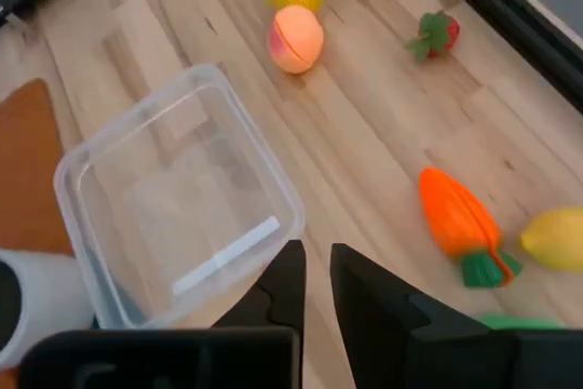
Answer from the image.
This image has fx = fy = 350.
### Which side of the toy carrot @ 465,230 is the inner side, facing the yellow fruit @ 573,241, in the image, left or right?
right

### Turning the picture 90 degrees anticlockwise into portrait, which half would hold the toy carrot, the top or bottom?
top

